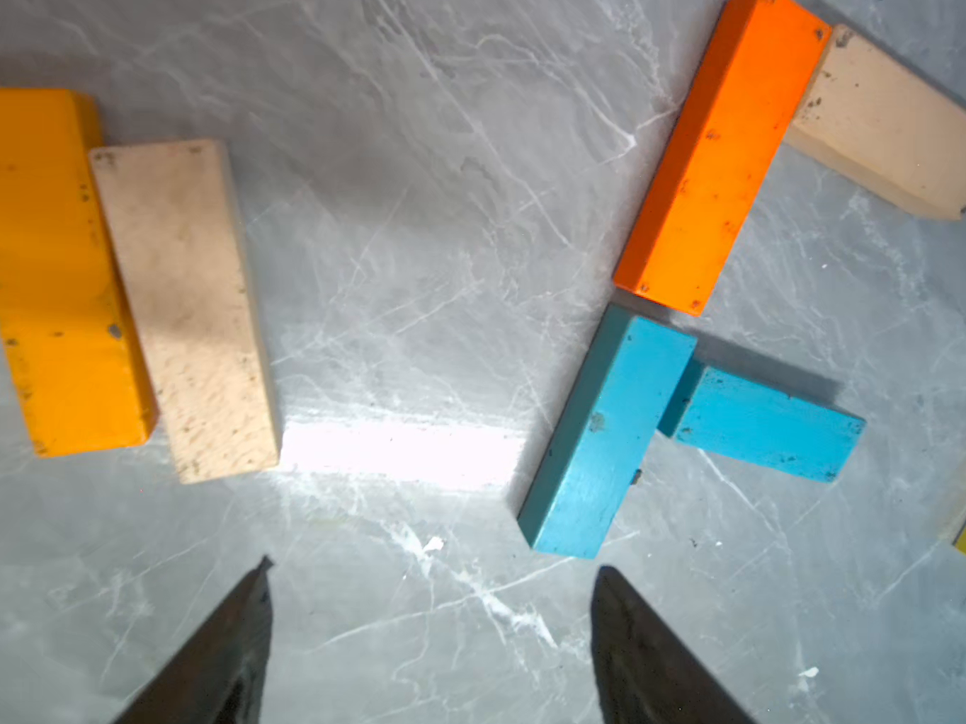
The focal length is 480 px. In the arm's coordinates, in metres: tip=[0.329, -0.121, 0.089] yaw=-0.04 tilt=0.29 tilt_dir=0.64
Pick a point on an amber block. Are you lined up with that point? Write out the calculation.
Amber block: at (44, 269)
Going straight down, the gripper lands at: (387, 418)
Offset right in the image ≈ -0.085 m
Offset up in the image ≈ 0.055 m
Image right, in the arm's axes = (cos(yaw), sin(yaw)) = (cos(-0.04), sin(-0.04)) = (0.999, -0.040)
Image up, in the arm's axes = (-sin(yaw), cos(yaw)) = (0.040, 0.999)
Move = offset right × image right + offset up × image up = -0.085 × (0.999, -0.040) + 0.055 × (0.040, 0.999) = (-0.083, 0.058) m
Goal = tip + move = (0.329, -0.121) + (-0.083, 0.058) = (0.246, -0.063) m
Distance to move = √((-0.083)² + 0.058²) = 0.101 m
Lined up (within 0.02 m)? 0.101 ≥ 0.02, so no
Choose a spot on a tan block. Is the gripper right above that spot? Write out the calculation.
Tan block: at (187, 306)
Going straight down, the gripper lands at: (387, 418)
Offset right in the image ≈ -0.054 m
Offset up in the image ≈ 0.044 m
Image right, in the arm's axes = (cos(yaw), sin(yaw)) = (cos(-0.04), sin(-0.04)) = (0.999, -0.040)
Image up, in the arm's axes = (-sin(yaw), cos(yaw)) = (0.040, 0.999)
Move = offset right × image right + offset up × image up = -0.054 × (0.999, -0.040) + 0.044 × (0.040, 0.999) = (-0.052, 0.046) m
Goal = tip + move = (0.329, -0.121) + (-0.052, 0.046) = (0.277, -0.075) m
Distance to move = √((-0.052)² + 0.046²) = 0.069 m
Lined up (within 0.02 m)? 0.069 ≥ 0.02, so no
